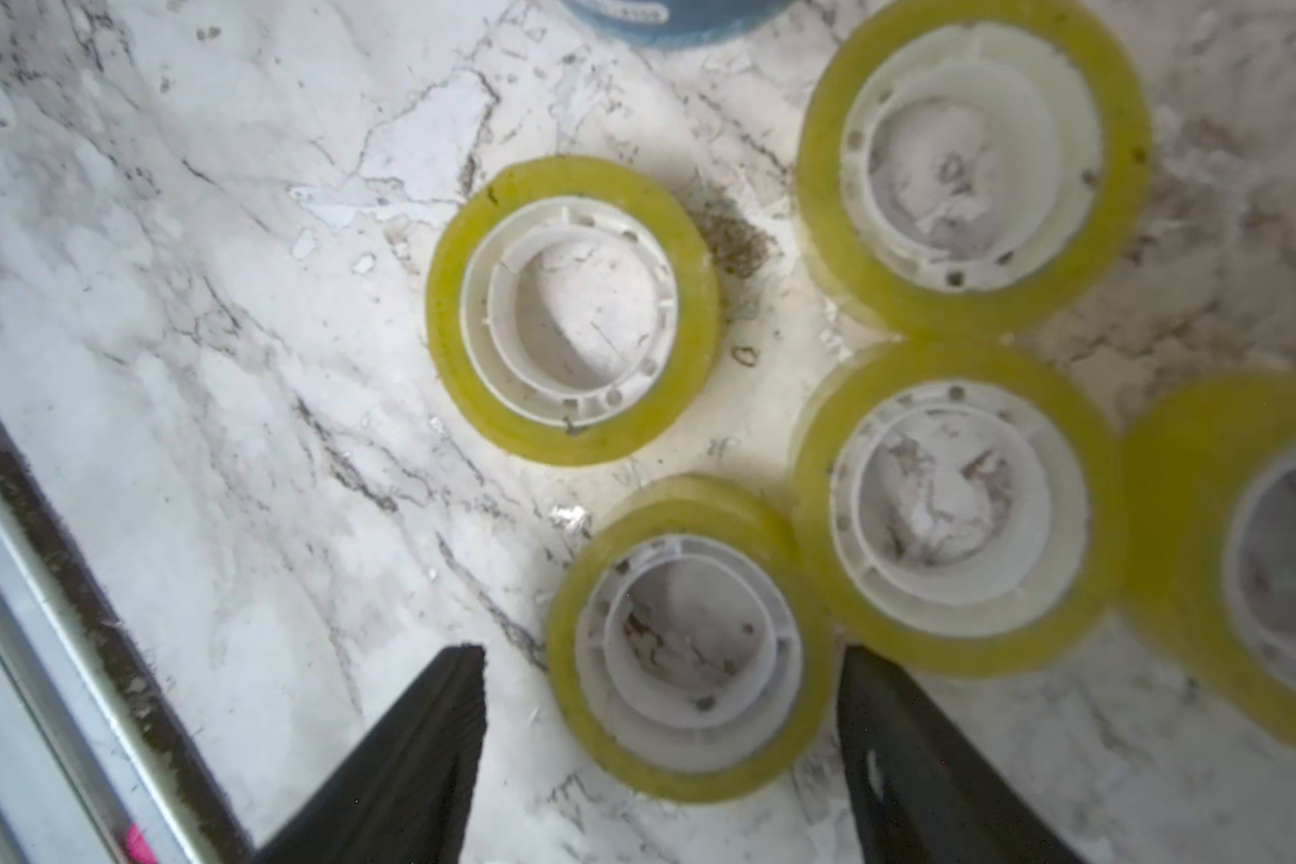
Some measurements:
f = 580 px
1. To pick up the glossy yellow-green tape roll at (690, 637), how wide is it across in metres?
0.044
2. Range to the glossy yellow-green tape roll at (690, 637) in metres?
0.107
